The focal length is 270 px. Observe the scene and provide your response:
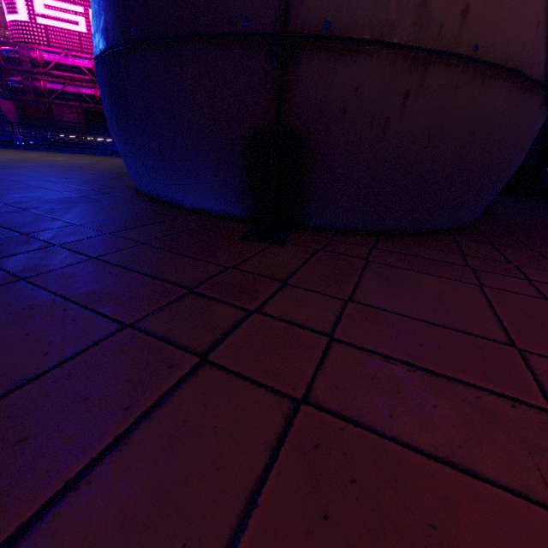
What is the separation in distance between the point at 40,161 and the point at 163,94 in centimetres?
718

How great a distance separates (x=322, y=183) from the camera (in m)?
2.94

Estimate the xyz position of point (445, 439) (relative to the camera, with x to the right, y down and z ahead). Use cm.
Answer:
(57, 55, 91)

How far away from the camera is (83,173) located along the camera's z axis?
6.13 meters

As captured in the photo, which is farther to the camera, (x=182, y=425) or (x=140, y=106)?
(x=140, y=106)

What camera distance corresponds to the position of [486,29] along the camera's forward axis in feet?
7.86

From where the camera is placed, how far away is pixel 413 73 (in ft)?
7.93

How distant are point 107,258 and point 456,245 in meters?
3.63

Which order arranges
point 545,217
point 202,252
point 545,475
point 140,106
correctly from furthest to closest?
1. point 545,217
2. point 140,106
3. point 202,252
4. point 545,475

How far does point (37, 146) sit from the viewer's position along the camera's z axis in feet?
46.0

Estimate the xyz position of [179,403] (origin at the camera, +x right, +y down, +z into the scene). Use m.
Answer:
(-0.33, 0.45, 0.95)

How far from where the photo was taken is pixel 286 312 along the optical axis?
1557 millimetres

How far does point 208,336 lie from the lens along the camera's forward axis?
129cm

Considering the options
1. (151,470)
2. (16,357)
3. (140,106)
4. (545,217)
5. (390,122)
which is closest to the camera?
(151,470)

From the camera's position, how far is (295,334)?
54.1 inches

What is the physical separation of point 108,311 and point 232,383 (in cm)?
81

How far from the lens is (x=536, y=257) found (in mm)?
3092

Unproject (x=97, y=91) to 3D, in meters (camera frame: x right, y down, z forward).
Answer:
(-19.30, -19.95, 29.91)

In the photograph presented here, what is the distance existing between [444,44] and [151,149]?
3214mm

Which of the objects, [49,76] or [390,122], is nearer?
[390,122]

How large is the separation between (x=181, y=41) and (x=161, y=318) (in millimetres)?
2713

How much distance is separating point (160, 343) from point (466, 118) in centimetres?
340

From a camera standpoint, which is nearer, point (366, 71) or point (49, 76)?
point (366, 71)
